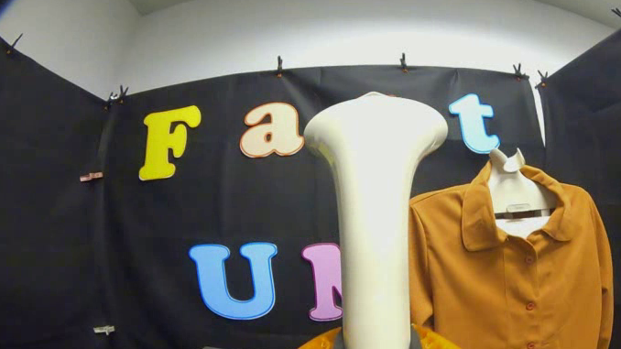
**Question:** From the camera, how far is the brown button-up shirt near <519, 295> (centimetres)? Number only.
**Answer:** 36.5

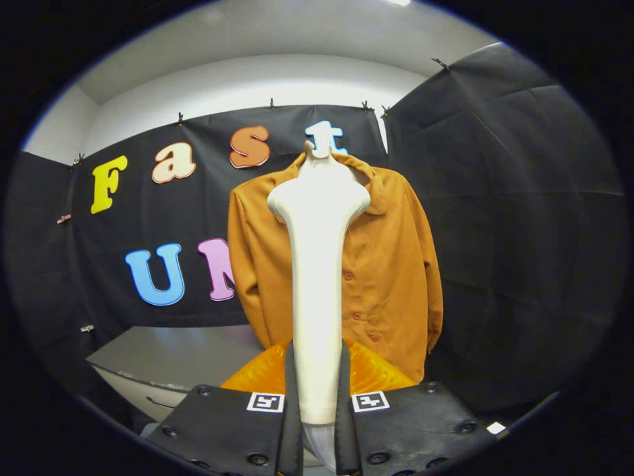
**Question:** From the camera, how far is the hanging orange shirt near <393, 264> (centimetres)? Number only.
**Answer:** 42.6

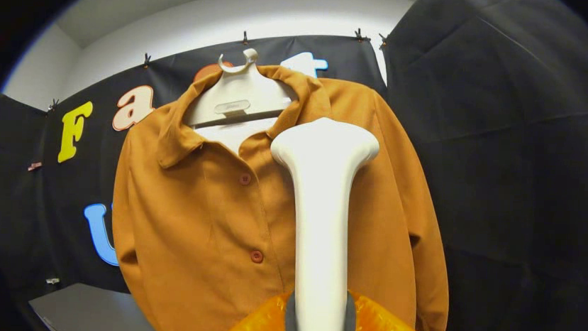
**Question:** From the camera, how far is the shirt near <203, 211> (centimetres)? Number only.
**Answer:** 24.9

